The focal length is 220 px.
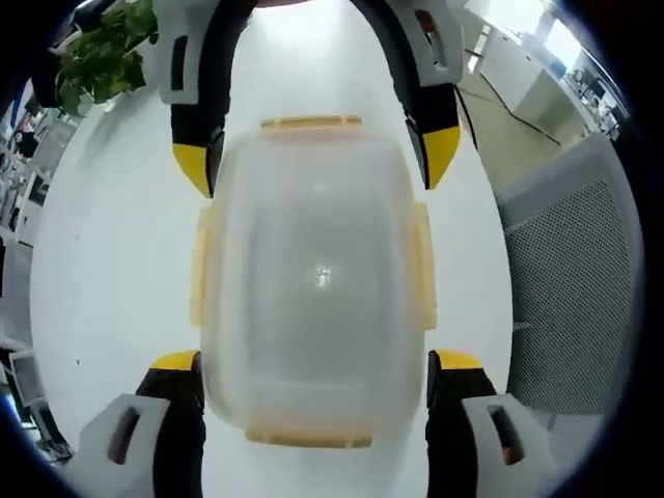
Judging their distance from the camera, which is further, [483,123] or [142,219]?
[483,123]

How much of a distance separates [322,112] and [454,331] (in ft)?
0.838

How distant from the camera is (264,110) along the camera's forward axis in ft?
0.701

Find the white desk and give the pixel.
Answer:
(114,239)

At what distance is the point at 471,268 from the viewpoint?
6.58 inches

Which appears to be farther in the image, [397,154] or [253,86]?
[253,86]

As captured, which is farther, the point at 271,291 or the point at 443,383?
the point at 271,291

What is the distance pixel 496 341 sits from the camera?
0.489 ft

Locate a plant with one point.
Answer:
(100, 58)

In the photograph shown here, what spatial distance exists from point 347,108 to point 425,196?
0.438ft

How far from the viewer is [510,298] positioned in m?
0.158

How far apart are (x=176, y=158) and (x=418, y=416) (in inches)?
10.07

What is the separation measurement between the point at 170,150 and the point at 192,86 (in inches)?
8.30

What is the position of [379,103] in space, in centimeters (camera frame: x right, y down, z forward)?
(6.3, -17.7, 21.4)

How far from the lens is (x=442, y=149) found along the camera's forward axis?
9.1 cm

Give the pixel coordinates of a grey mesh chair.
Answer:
(576, 280)

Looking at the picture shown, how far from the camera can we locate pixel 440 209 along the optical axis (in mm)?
180

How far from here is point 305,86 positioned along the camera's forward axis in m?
0.223

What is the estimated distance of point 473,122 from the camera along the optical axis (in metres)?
1.189

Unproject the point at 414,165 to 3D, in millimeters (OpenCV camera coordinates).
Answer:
(87, -84, 192)
